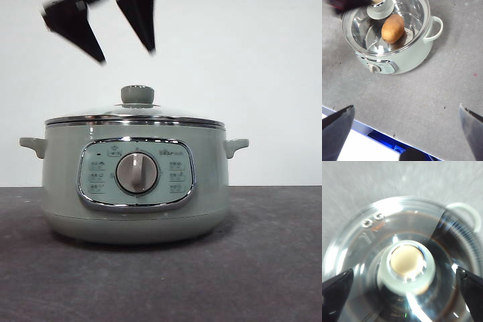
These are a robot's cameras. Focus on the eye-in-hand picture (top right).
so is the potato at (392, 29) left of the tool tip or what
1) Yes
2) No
1
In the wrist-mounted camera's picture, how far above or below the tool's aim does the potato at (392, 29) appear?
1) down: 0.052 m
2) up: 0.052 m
2
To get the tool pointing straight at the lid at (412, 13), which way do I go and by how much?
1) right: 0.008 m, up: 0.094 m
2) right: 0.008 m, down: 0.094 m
1
